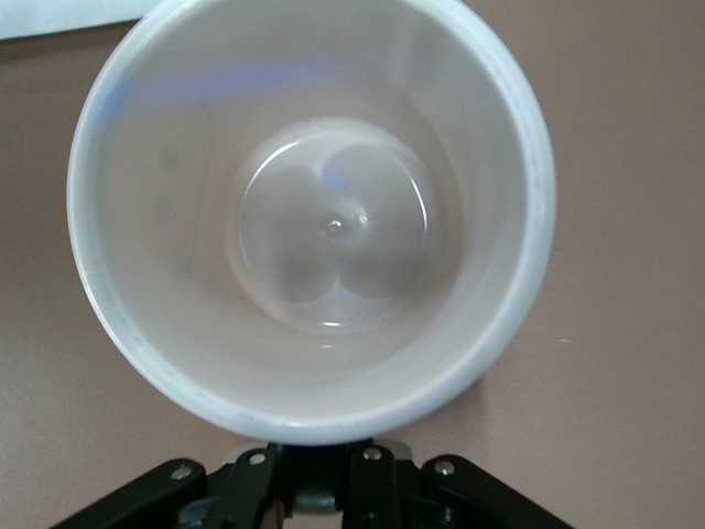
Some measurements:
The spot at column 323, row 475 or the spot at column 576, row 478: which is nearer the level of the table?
The spot at column 576, row 478.
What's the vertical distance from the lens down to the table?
Around 17.6 centimetres.
